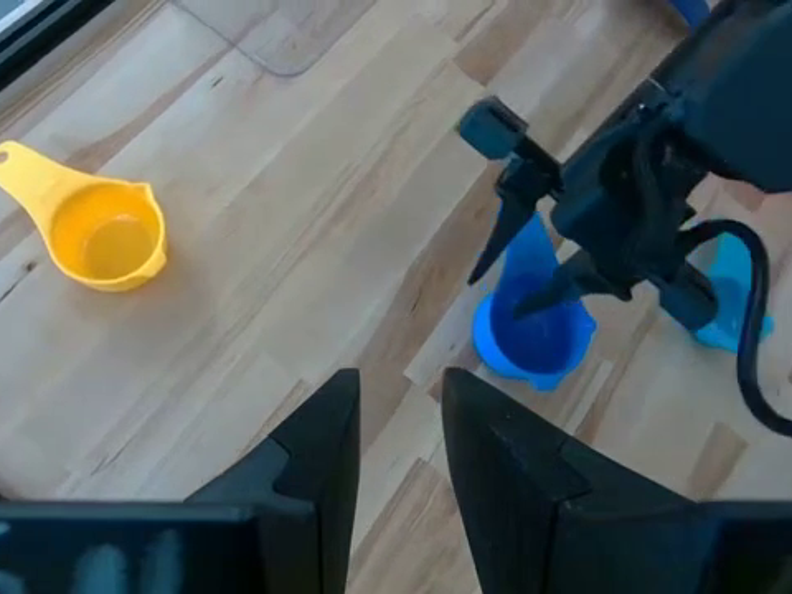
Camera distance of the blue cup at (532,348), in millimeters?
381

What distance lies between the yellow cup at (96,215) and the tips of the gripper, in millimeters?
330

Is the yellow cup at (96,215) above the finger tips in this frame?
yes

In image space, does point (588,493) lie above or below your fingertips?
below

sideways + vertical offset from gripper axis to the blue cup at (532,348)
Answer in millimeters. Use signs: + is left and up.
(-113, -106)

